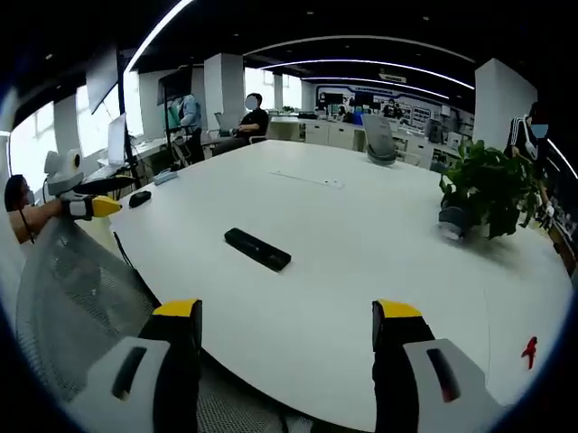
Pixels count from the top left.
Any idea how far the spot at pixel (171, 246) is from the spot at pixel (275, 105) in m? 6.0 m
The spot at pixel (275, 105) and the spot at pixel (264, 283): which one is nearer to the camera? The spot at pixel (264, 283)
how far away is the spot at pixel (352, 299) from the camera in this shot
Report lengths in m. 0.3 m
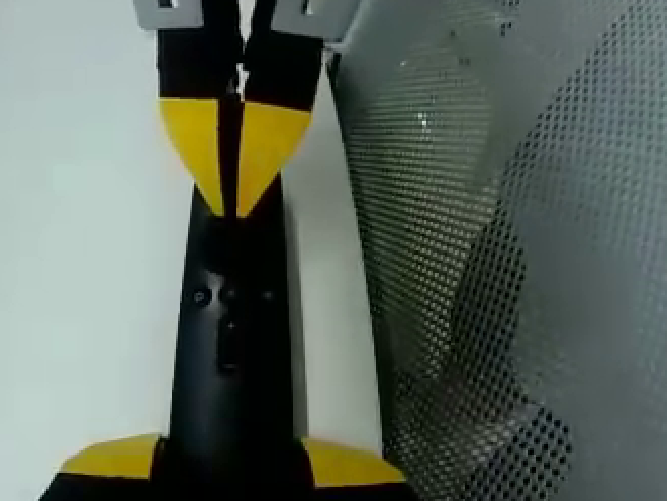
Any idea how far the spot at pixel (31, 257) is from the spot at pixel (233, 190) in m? 0.1 m
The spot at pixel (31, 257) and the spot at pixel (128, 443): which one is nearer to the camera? The spot at pixel (128, 443)
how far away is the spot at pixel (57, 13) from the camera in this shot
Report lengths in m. 0.3 m
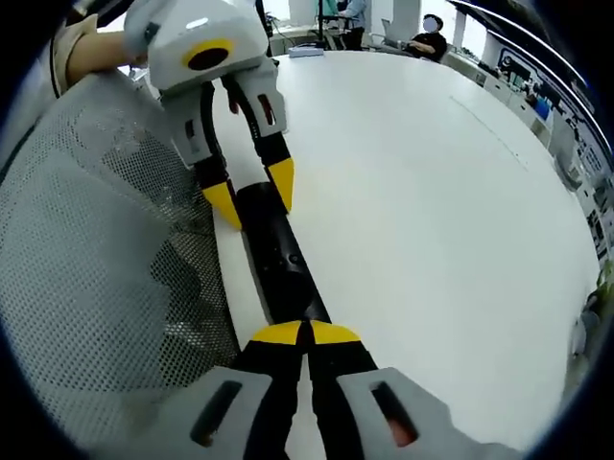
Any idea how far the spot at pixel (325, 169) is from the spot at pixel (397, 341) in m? 0.2 m
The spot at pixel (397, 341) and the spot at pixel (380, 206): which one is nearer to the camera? The spot at pixel (397, 341)
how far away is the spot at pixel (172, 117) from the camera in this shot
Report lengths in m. 0.1 m
